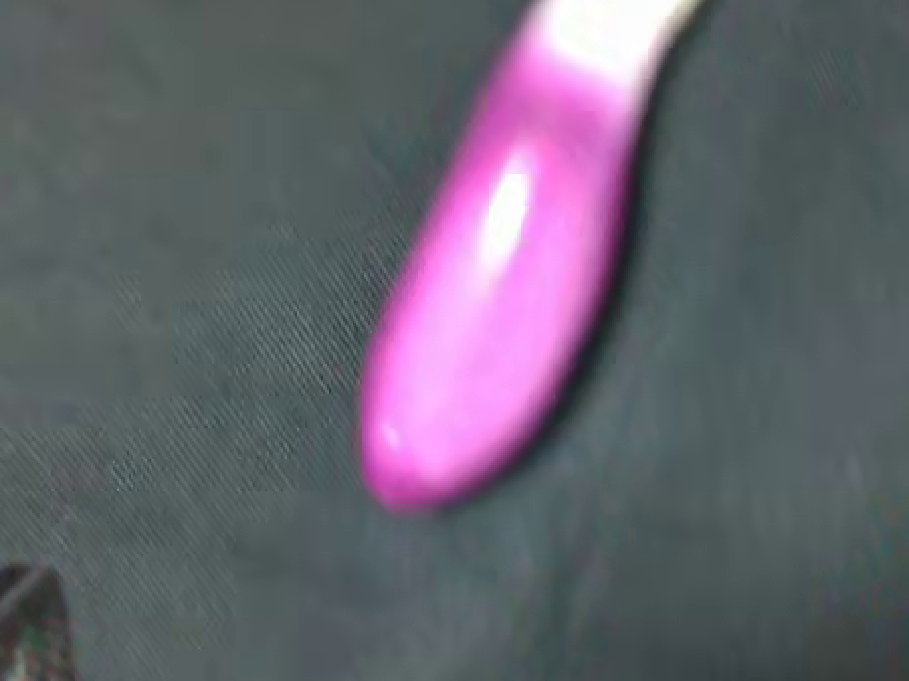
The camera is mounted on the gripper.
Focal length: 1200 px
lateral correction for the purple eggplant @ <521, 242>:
right
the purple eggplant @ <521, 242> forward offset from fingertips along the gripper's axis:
20.7 centimeters
